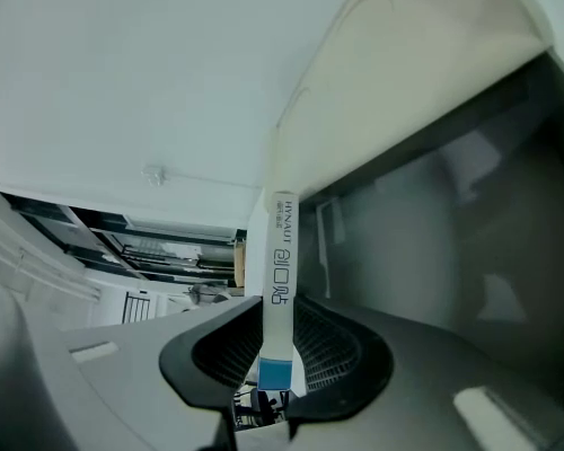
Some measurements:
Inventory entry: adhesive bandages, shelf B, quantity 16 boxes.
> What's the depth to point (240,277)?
102.6 centimeters
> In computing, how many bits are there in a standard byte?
Eight bits
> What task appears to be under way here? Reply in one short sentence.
A gripper seems to be picking up or moving a small bandage packet.
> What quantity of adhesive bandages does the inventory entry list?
The entry lists 16 boxes of adhesive bandages.
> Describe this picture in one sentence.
A wide-angle view shows two black gripper fingers holding a slim white packet with printed text, with a large dark grey surface on the right and a white room with shelving behind.
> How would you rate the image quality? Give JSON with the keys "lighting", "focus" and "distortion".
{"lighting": "bright walls with a darker area on the right", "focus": "slightly soft", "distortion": "strong wide-angle curve"}
